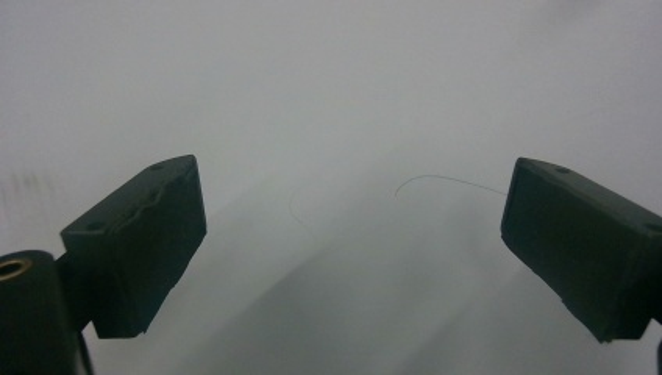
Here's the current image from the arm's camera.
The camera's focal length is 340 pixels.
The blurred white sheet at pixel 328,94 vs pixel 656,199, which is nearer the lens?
Pixel 656,199.
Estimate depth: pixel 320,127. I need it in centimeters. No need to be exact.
~16 cm.
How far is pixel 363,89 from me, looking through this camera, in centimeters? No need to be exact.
~17 cm.
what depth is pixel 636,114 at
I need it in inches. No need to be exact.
~6 in.
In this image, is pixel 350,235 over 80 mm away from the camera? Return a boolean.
True
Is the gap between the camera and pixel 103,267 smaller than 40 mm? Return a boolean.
False
